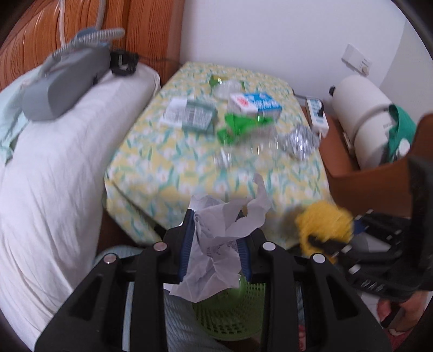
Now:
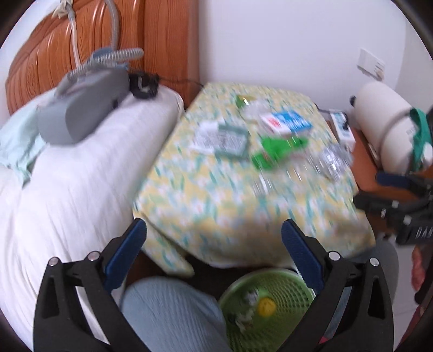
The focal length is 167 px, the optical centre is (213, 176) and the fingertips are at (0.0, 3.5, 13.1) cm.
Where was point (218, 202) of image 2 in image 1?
[181, 172]
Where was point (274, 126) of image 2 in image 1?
[241, 104]
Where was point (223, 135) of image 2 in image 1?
[191, 110]
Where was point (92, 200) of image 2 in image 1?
[68, 171]
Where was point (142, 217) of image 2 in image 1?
[112, 185]
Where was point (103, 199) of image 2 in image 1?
[78, 169]
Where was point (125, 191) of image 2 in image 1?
[98, 162]
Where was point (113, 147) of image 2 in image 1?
[90, 121]
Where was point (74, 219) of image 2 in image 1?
[52, 189]
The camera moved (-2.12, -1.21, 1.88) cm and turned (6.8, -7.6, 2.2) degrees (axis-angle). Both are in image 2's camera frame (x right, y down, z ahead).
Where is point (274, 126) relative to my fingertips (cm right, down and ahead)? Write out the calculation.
In image 1: (241, 104)
Lens distortion: too large to triangulate
Depth by eye ≈ 28.0 cm
Right of the camera ≈ 11.0 cm
Down from the camera ≈ -9.2 cm
Offset = (right, down, depth) - fingertips = (11.0, -9.2, 28.0) - (0.0, 3.5, 13.1) = (11.0, -12.7, 14.9) cm
Between the fingers? no
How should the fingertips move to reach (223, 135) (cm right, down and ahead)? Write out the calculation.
In image 1: (191, 110)
Lens distortion: too large to triangulate
Depth by eye ≈ 27.0 cm
Right of the camera ≈ 1.5 cm
Down from the camera ≈ -6.8 cm
Offset = (right, down, depth) - fingertips = (1.5, -6.8, 27.0) - (0.0, 3.5, 13.1) = (1.5, -10.3, 13.9) cm
Between the fingers? no
